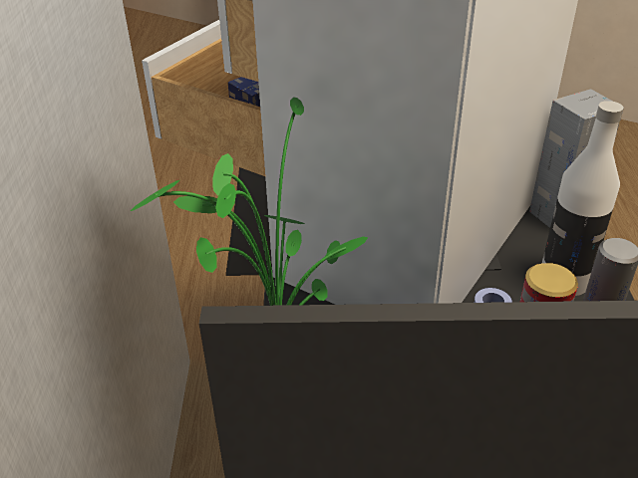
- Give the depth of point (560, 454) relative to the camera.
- Its depth is about 27.0 in.
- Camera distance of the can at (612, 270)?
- 37.9 in from the camera.
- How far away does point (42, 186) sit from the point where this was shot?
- About 42.0 in.
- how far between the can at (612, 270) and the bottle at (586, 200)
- My estimate is 3.9 in.
